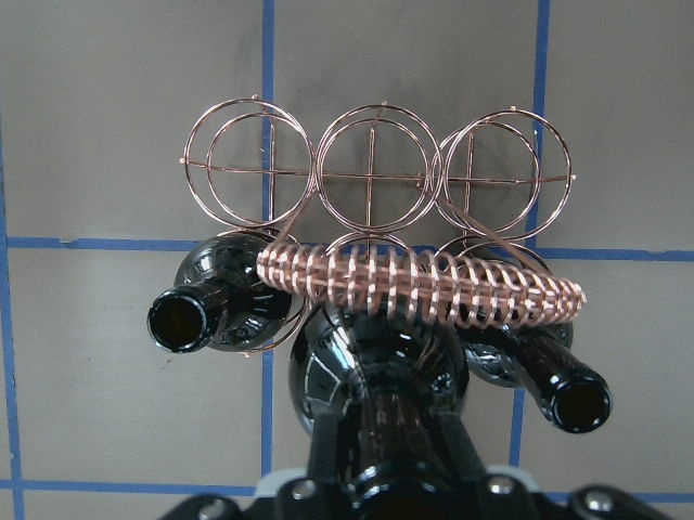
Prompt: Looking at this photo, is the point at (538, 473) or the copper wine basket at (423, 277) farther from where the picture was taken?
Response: point at (538, 473)

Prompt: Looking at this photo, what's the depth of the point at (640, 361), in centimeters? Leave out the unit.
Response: 47.2

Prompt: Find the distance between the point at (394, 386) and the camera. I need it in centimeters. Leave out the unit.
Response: 16.7

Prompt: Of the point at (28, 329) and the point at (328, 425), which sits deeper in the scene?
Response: point at (28, 329)

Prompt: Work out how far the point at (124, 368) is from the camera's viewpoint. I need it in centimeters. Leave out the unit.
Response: 47.2

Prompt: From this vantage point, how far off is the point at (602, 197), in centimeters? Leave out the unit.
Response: 45.1

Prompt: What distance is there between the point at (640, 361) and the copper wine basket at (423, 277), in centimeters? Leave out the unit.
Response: 43.5

